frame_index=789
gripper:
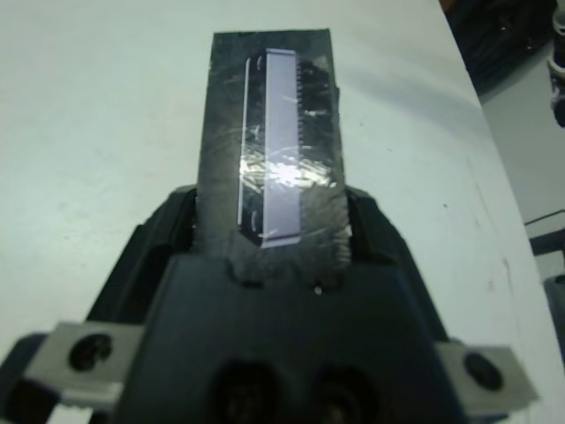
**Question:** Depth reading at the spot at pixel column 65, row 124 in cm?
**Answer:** roughly 13.2 centimetres

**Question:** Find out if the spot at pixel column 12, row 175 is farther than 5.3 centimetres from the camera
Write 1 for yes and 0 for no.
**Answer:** 1

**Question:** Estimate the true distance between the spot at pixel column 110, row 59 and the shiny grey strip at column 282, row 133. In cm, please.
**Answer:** roughly 14.0 centimetres

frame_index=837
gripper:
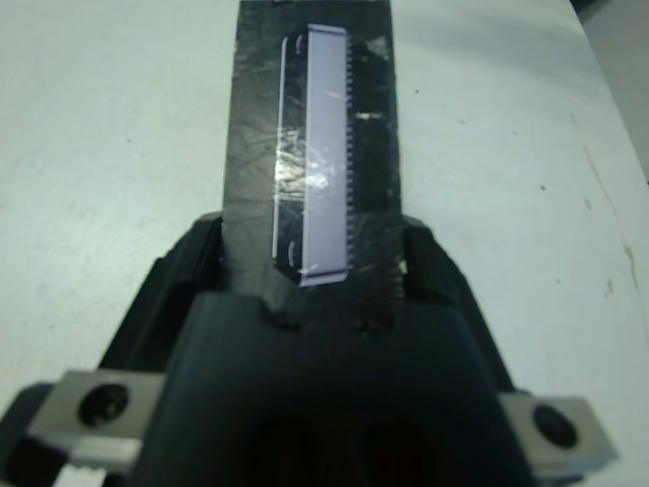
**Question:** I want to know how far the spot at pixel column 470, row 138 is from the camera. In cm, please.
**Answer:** roughly 18.5 centimetres

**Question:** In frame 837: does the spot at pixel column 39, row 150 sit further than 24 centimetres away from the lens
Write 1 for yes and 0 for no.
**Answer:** 0

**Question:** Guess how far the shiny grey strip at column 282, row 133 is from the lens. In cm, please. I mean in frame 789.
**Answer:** roughly 9.8 centimetres

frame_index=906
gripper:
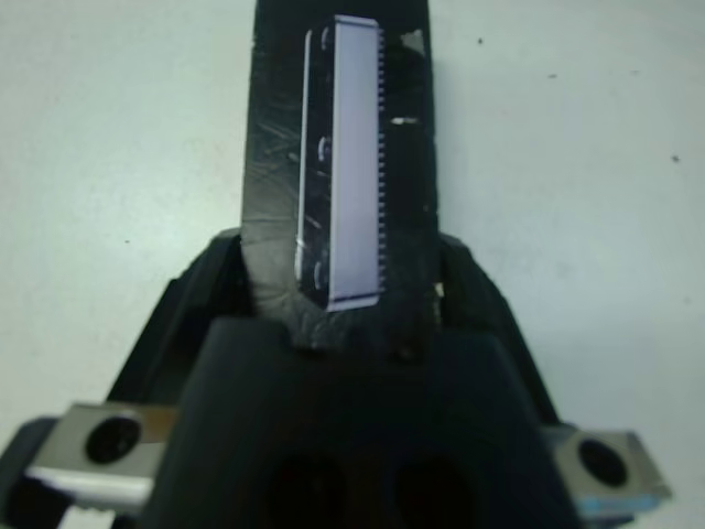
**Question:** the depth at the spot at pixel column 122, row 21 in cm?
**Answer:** roughly 11.2 centimetres

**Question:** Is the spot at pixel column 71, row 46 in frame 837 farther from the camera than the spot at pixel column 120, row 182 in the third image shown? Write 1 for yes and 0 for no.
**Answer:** 1

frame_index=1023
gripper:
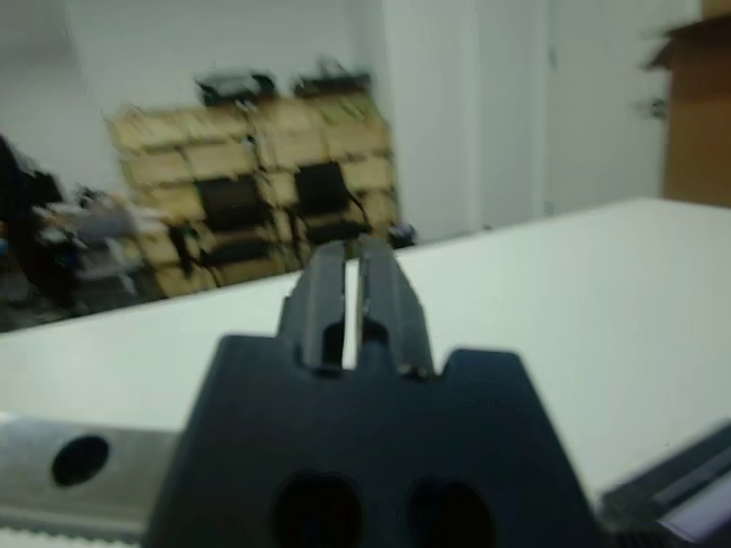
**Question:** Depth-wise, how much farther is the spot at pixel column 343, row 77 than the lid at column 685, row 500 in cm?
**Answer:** roughly 222.3 centimetres

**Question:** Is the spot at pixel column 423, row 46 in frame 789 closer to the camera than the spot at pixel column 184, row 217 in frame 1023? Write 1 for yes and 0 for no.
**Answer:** 1

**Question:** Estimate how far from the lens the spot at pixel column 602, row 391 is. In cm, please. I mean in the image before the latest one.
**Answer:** roughly 12.0 centimetres

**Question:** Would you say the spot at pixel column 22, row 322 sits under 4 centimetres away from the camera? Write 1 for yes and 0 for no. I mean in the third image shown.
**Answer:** 0

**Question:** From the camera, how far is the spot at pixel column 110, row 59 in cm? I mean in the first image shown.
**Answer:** roughly 16.2 centimetres

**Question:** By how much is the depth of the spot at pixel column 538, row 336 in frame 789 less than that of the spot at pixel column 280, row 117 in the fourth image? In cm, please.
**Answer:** 218.9 centimetres

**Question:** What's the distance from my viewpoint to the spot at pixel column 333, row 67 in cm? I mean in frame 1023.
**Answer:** roughly 263.9 centimetres

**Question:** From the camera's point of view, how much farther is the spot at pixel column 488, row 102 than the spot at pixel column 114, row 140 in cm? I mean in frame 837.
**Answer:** roughly 7.1 centimetres

